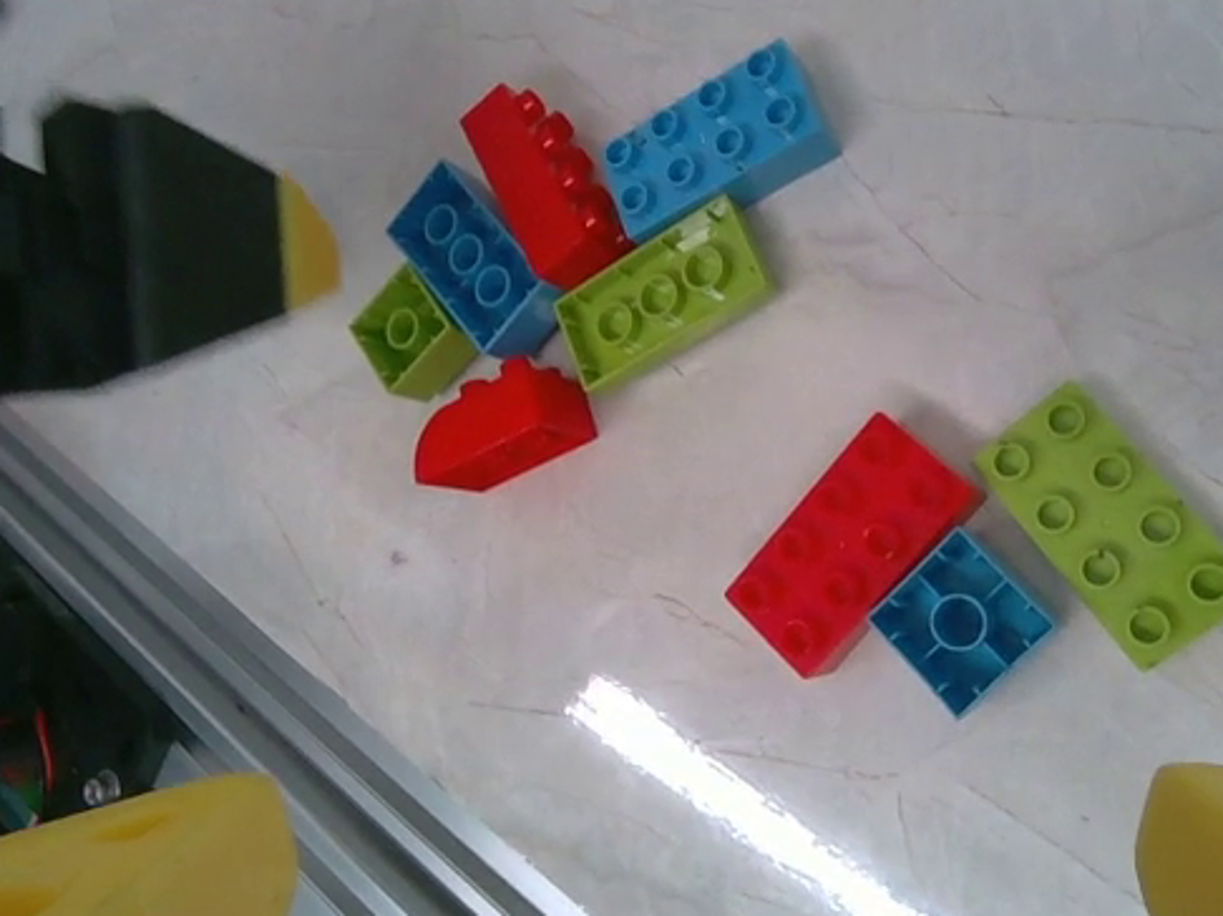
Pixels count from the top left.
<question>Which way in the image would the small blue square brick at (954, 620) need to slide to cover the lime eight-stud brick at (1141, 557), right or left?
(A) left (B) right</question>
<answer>B</answer>
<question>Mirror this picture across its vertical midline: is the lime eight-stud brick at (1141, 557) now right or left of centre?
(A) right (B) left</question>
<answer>B</answer>
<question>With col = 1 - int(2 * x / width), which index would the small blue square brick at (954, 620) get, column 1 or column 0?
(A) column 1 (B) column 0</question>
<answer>B</answer>
